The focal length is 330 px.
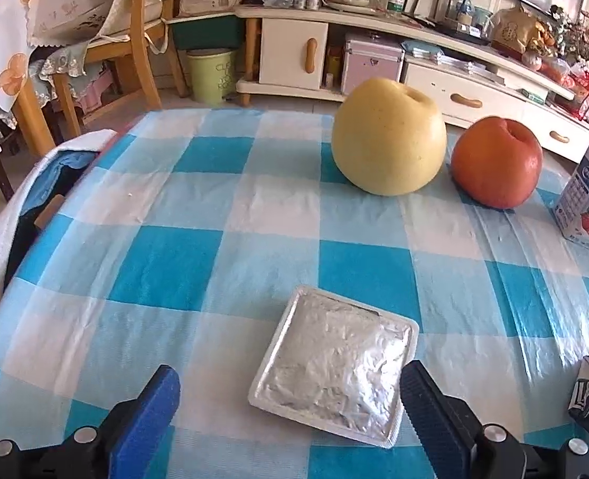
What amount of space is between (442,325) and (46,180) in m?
0.297

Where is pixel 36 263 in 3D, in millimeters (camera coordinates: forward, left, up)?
(158, 164, -9)

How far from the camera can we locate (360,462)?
0.107m

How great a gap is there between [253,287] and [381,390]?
0.081 meters

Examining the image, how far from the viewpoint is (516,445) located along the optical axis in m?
0.055

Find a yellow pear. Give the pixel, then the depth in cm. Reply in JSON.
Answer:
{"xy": [389, 137], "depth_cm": 17.8}

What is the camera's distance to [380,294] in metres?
0.165

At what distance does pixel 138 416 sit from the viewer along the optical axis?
73 mm

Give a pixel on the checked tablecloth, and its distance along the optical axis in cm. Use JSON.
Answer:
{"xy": [187, 264], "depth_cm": 17.1}

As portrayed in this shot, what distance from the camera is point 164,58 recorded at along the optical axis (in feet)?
4.106

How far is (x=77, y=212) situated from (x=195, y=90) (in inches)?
52.60

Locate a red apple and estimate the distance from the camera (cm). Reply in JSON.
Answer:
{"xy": [496, 163], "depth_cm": 19.6}

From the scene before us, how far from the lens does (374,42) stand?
1019 millimetres

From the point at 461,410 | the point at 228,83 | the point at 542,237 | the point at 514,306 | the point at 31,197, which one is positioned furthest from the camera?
the point at 228,83

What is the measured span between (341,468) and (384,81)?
0.694 ft

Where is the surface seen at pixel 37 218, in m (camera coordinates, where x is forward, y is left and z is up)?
(0.197, 0.202, 0.024)

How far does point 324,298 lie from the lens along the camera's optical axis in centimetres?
15.3

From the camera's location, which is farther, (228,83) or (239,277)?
(228,83)

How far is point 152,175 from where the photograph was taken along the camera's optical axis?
227mm

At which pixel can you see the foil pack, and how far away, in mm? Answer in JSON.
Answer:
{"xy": [336, 366], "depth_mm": 129}

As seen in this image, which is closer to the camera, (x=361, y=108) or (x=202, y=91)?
(x=361, y=108)
